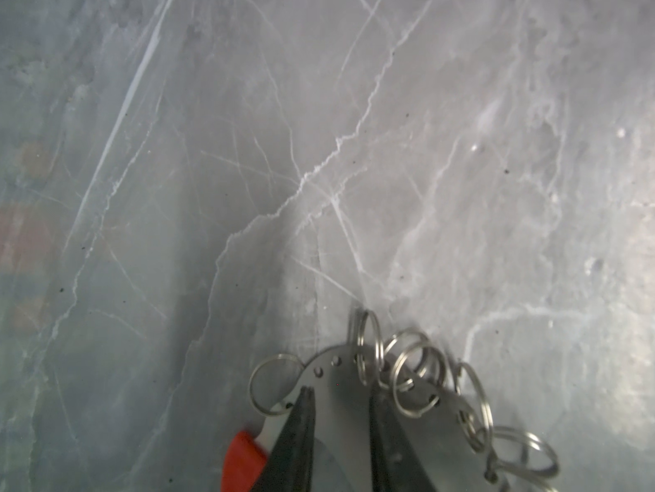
> distance left right from fingers to the red bar @ column 242, row 460 (m)?
left: 0.042 meters
> Q: Based on the wrist camera image, which vertical direction must the end effector shift to point directly at the red bar @ column 242, row 460?
down
> The red bar @ column 242, row 460 — depth (m)?
about 0.118 meters
